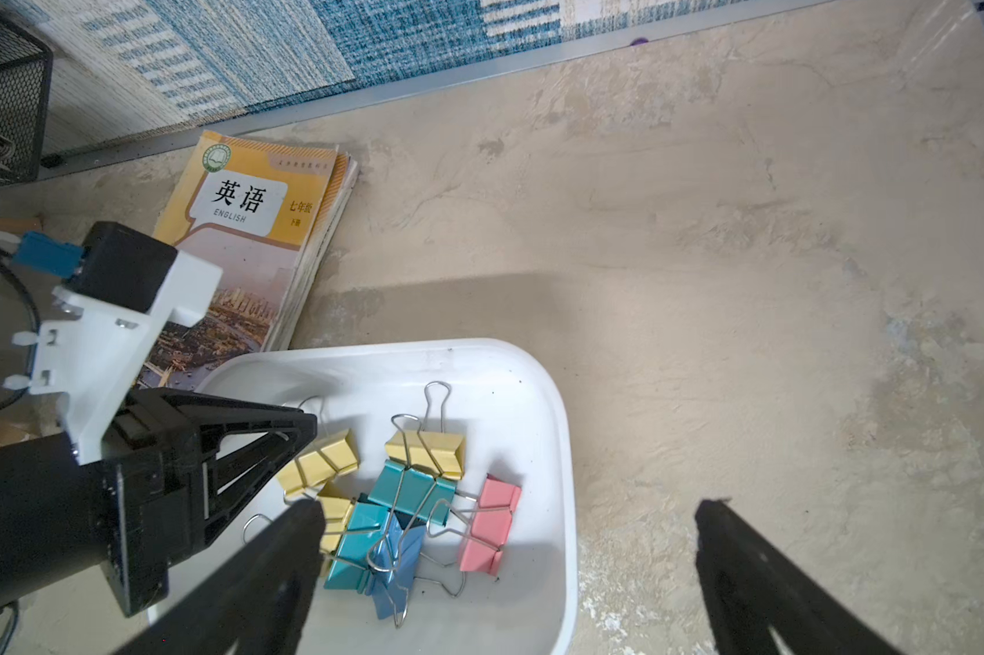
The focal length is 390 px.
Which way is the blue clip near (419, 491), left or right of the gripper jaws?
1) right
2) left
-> 2
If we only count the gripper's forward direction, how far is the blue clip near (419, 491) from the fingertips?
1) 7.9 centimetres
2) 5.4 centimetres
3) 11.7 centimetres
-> 3
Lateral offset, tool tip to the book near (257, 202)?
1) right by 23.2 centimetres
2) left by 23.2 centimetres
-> 2
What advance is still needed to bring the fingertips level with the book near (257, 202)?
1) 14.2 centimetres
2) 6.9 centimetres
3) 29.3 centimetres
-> 3
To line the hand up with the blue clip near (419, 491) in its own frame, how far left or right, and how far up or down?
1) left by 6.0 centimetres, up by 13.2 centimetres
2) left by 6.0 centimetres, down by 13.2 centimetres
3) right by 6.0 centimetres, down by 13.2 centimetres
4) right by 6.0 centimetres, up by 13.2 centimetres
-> 2
